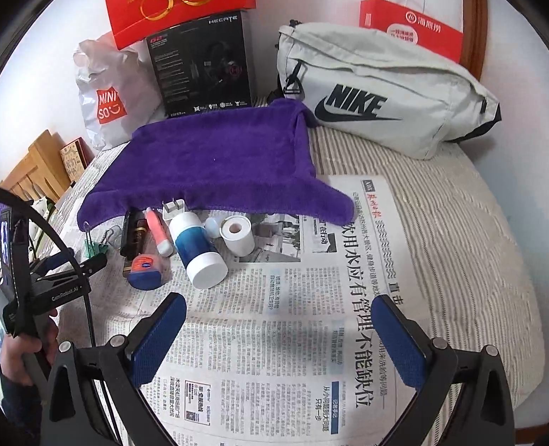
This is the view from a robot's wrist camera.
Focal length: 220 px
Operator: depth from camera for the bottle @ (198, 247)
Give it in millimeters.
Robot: Seen from the camera, the bottle @ (198, 247) lies at a depth of 183 mm.
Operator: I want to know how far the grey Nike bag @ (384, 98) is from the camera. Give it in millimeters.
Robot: From the lens, the grey Nike bag @ (384, 98) is about 252 mm away.
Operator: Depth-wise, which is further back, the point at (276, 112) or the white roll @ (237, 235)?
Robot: Between the point at (276, 112) and the white roll @ (237, 235), the object deeper in the scene is the point at (276, 112).
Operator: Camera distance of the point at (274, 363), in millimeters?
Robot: The distance between the lens and the point at (274, 363) is 145 mm.
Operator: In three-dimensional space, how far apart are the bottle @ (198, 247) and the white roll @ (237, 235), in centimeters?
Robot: From the bottle @ (198, 247) to the white roll @ (237, 235) it is 3.7 cm.
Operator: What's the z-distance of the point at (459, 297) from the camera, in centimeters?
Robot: The camera sees the point at (459, 297) at a depth of 15.8 cm.
